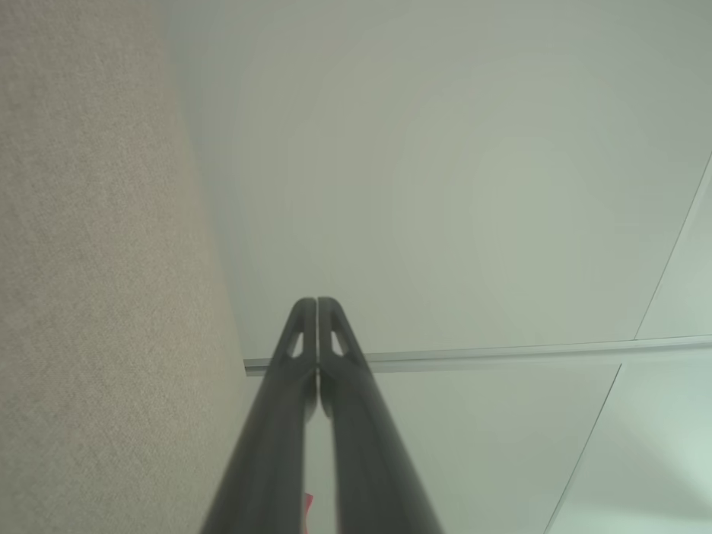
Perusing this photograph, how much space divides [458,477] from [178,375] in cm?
109.0

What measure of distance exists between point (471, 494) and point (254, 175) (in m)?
1.137

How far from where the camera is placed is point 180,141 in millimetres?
348

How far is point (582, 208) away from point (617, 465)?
0.795 metres

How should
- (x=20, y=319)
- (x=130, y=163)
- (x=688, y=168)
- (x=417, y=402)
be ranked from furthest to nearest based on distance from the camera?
1. (x=417, y=402)
2. (x=688, y=168)
3. (x=130, y=163)
4. (x=20, y=319)

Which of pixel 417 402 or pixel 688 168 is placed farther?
pixel 417 402

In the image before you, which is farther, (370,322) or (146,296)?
(370,322)

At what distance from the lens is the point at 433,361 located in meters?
0.918

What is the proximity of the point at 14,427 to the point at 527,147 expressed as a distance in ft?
2.463

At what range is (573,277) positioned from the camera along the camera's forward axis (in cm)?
79.8

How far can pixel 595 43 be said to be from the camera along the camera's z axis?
23.65 inches

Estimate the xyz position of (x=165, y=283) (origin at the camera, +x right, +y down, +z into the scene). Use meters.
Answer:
(-0.149, 0.013, 0.279)

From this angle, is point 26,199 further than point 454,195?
No

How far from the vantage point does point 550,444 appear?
3.368ft

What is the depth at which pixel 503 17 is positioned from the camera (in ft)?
1.944

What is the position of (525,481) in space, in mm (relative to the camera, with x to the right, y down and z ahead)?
(496, 630, 1103)

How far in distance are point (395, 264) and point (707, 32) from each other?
2.002 ft

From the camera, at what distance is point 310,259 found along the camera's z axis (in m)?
0.783

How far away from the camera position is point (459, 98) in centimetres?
64.8

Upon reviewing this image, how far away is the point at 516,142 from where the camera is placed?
678mm

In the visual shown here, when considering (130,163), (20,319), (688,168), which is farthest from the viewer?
(688,168)

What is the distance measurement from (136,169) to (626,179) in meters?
0.778

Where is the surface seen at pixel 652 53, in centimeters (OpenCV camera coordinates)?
(45.4, -32.8, 60.2)
